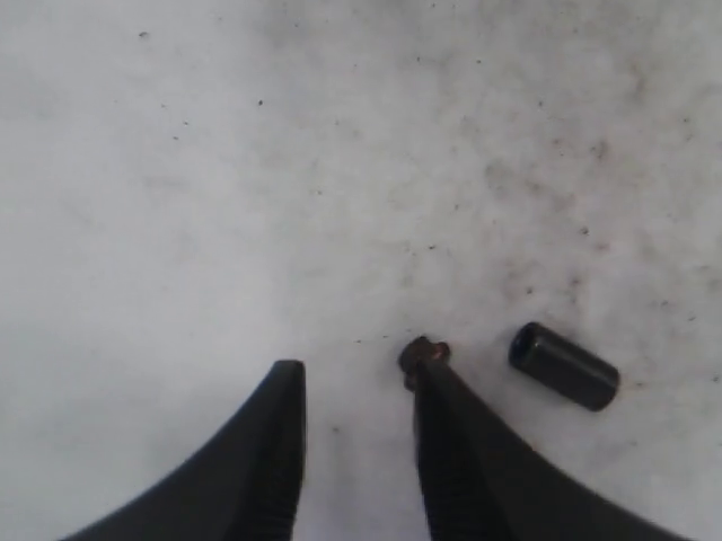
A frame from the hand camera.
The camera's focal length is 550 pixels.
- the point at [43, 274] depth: 8 inches
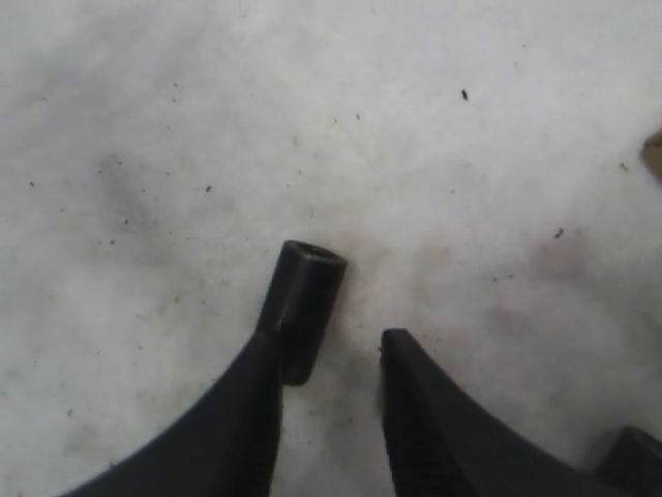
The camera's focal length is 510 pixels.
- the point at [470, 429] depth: 3 inches
